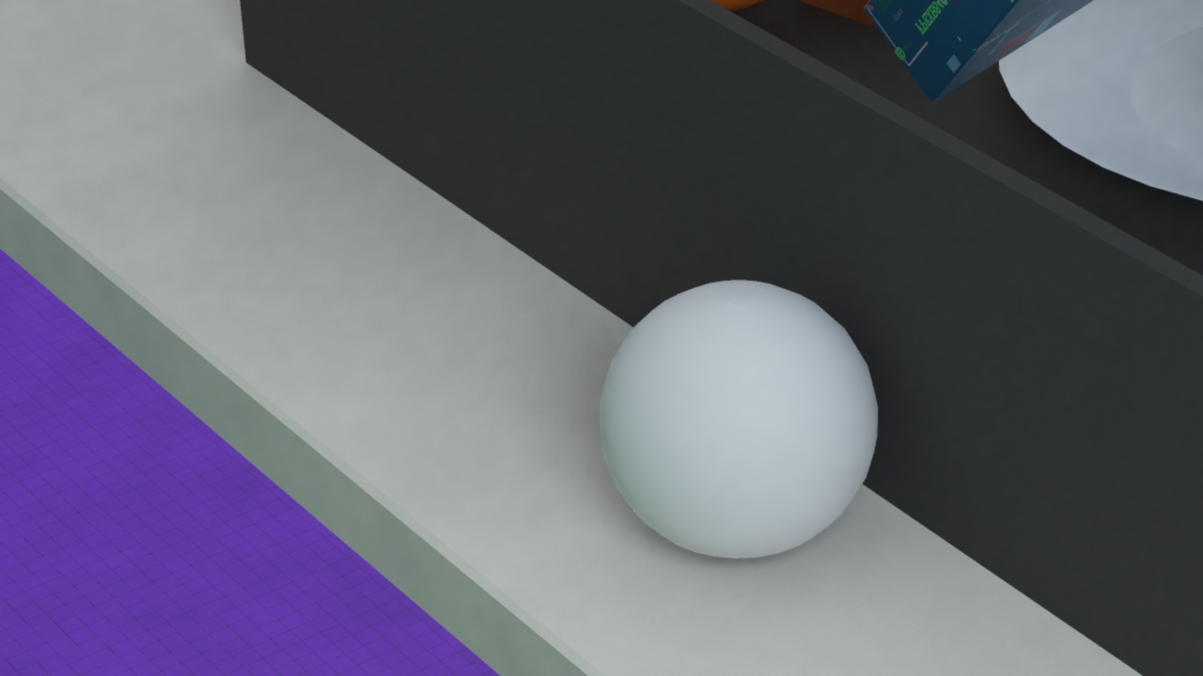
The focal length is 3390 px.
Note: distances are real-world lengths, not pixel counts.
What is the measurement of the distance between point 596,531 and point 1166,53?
1.058ft

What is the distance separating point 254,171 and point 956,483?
0.994 feet

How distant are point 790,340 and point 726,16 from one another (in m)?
0.102

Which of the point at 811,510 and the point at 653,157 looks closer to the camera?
the point at 811,510

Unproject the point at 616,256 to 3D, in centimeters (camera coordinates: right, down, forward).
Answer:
(0.4, -2.4, 101.3)

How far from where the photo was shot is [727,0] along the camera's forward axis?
1.133 m

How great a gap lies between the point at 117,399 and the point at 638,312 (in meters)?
1.182

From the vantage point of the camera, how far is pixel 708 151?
95.2 cm

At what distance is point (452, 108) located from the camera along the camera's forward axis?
1064 millimetres

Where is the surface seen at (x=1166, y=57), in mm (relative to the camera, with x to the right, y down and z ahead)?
(190, -94, 1140)

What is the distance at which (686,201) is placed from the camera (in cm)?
97.0

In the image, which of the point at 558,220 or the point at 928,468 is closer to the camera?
the point at 928,468

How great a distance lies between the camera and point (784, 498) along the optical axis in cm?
87.9

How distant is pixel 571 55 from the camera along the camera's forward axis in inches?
39.13

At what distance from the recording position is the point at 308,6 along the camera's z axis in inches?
44.06

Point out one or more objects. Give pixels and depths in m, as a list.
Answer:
- ball [738,420]: 0.871 m

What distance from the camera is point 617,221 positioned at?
1.006m

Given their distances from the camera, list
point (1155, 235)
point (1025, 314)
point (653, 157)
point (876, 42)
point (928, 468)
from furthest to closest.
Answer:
point (876, 42) > point (1155, 235) > point (653, 157) > point (928, 468) > point (1025, 314)
